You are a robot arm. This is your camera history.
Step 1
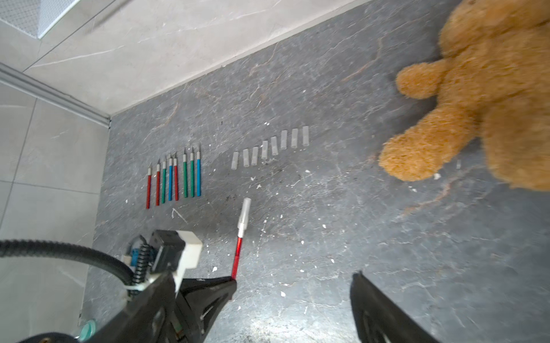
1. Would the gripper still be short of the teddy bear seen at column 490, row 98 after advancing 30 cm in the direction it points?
Nope
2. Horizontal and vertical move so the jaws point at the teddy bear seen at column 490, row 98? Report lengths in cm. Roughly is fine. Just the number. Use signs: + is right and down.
[+29, -6]
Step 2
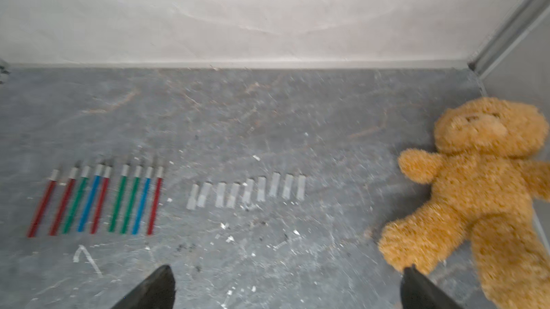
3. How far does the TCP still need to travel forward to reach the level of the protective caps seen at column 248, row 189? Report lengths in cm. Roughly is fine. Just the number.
27
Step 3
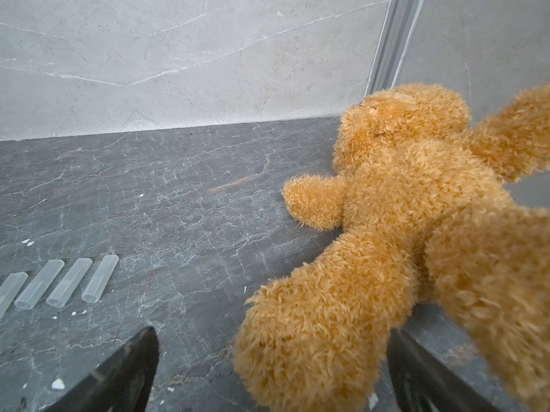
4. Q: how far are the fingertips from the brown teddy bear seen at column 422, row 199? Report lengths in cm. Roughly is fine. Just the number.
13
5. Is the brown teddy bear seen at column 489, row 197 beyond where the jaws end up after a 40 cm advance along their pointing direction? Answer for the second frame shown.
Nope
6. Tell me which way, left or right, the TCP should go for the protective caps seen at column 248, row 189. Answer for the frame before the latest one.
left
